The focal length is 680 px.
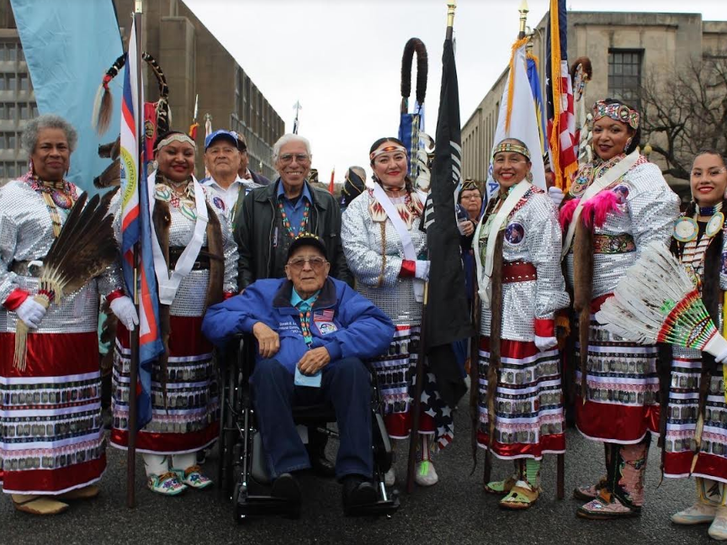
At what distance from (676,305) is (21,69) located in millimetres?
56176

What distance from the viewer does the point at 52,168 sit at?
3.70 m

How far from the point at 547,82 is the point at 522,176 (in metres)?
1.46

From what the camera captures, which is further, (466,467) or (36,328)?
(466,467)

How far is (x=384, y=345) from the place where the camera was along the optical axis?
11.9 feet

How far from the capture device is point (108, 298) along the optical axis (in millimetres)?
3849

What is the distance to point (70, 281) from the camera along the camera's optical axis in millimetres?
3605

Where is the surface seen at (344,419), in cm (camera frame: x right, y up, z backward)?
(-9, -71, -330)

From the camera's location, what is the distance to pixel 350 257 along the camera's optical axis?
4.10 m

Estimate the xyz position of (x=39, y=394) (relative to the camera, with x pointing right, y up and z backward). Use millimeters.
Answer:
(-1682, -631, -3559)

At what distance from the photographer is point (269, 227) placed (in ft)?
14.2

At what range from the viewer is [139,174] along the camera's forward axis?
3.66 m

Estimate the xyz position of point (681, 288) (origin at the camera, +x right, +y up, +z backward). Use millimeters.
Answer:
(1525, -74, -3221)

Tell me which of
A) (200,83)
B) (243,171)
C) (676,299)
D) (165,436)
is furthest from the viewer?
(200,83)

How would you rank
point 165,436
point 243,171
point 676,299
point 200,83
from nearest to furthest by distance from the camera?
point 676,299
point 165,436
point 243,171
point 200,83

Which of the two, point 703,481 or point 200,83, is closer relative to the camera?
point 703,481

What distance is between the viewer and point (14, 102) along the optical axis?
51106 millimetres

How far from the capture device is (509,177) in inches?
152

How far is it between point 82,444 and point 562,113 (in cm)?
361

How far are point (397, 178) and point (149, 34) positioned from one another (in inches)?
1640

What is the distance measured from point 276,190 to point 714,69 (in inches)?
1058

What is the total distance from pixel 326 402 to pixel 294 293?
697 mm
